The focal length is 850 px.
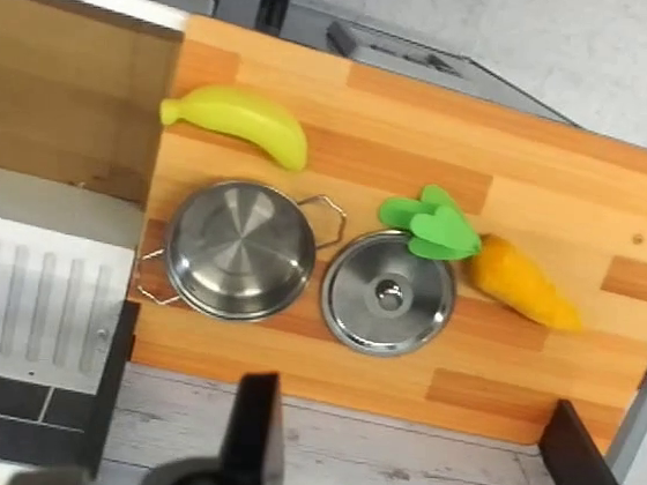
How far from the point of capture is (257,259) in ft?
1.846

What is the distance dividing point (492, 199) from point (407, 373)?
5.61 inches

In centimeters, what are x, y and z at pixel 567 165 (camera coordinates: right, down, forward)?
(16.6, -5.2, 57.2)

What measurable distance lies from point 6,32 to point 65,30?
0.128ft

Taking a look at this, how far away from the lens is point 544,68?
3.650 ft

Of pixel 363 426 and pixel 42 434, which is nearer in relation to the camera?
pixel 42 434

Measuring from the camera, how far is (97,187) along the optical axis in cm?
66.5

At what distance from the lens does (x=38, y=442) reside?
548mm

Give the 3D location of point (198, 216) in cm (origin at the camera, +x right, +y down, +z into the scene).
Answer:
(-8.0, -1.6, 55.4)

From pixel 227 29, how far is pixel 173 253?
5.69 inches

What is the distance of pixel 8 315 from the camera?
575mm

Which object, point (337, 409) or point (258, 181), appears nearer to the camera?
point (258, 181)

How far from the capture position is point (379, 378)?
24.24 inches

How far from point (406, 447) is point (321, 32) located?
0.388m

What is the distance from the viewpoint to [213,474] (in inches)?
4.66

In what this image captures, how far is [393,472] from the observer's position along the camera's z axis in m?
0.564

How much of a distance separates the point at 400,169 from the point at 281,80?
0.318 feet

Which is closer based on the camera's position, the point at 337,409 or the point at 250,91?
the point at 250,91

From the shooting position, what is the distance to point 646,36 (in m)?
1.102

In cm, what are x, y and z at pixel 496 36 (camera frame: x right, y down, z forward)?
(22.2, -26.3, 110.0)

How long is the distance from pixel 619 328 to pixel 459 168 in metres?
0.175
